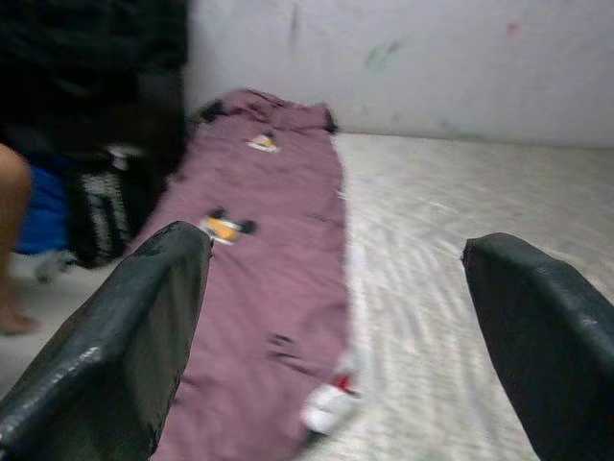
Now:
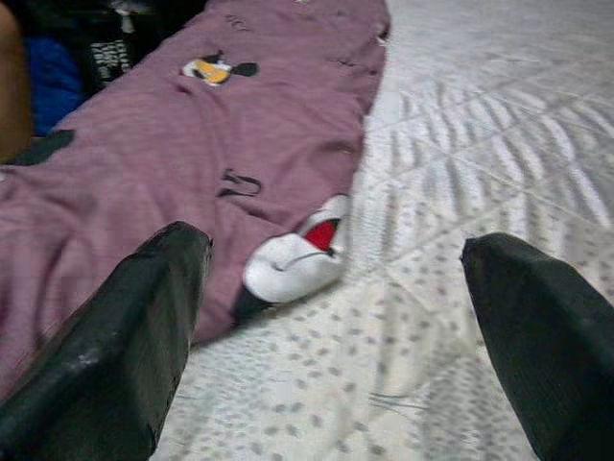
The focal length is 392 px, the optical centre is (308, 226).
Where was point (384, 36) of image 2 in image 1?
[341, 188]
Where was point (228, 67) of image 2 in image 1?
[234, 225]
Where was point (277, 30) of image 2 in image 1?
[260, 183]
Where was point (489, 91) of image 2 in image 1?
[421, 239]
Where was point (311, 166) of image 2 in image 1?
[324, 326]
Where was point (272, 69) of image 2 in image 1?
[269, 227]
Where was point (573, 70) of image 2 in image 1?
[472, 217]
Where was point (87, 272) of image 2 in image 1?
[225, 432]
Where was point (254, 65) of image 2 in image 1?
[253, 223]
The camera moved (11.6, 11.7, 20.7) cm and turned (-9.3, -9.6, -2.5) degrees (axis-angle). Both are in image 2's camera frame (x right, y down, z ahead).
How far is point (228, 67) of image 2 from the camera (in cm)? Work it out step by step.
Same point in image 1: (234, 225)
Lens distortion: small
Without the rotation = (234, 225) rotated by (9.3, 9.6, 2.5) degrees = (302, 159)
Parallax in y = 159 - 67 = 92 px
Pixels from centre = 159 - 226 = -67 px
Depth = (focal length · move down - pixels from centre · move ahead) / parallax = (392 · 11.7 - (-67) · 20.7) / 92 = (4586.4 - (-1386.9)) / 92 = 5973.3 / 92 = 64.9 cm
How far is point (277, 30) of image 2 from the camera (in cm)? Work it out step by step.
Same point in image 1: (260, 183)
Lens distortion: small
Without the rotation = (260, 183) rotated by (9.3, 9.6, 2.5) degrees = (329, 117)
Parallax in y = 117 - 30 = 87 px
Pixels from centre = 117 - 226 = -109 px
Depth = (focal length · move down - pixels from centre · move ahead) / parallax = (392 · 11.7 - (-109) · 20.7) / 87 = (4586.4 - (-2256.3)) / 87 = 6842.7 / 87 = 78.7 cm
